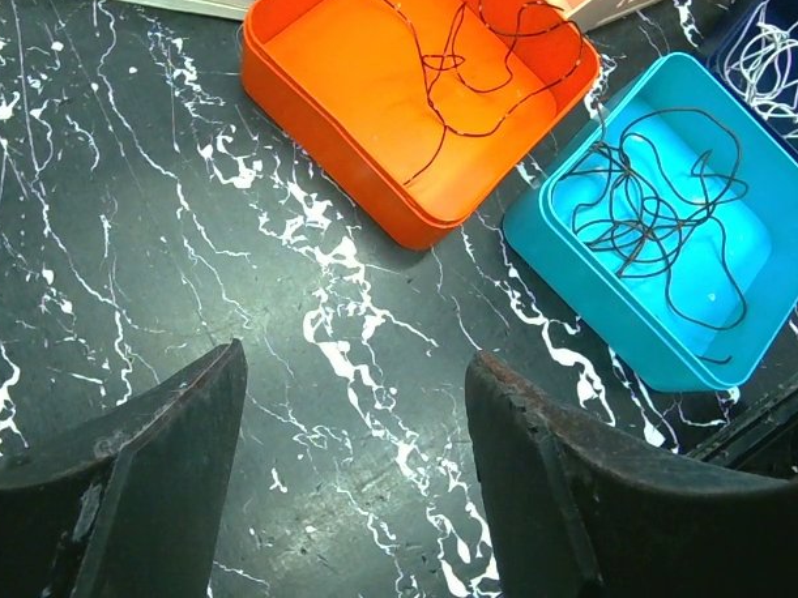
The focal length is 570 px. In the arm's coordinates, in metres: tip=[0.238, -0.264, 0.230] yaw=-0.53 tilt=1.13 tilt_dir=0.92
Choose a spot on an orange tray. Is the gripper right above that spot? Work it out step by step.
Orange tray: at (333, 78)
Where the gripper would land: (273, 396)
Offset right in the picture ≈ 0.034 m
Offset up in the picture ≈ 0.221 m
Picture right, in the arm's axes = (cos(yaw), sin(yaw)) = (cos(-0.53), sin(-0.53)) = (0.863, -0.506)
Picture up, in the arm's axes = (-sin(yaw), cos(yaw)) = (0.506, 0.863)
Move = offset right × picture right + offset up × picture up = 0.034 × (0.863, -0.506) + 0.221 × (0.506, 0.863) = (0.141, 0.174) m
New position = tip + move = (0.238, -0.264) + (0.141, 0.174) = (0.379, -0.090) m
Length of the move = √(0.141² + 0.174²) = 0.224 m
Lined up (within 0.02 m)? 0.224 ≥ 0.02, so no
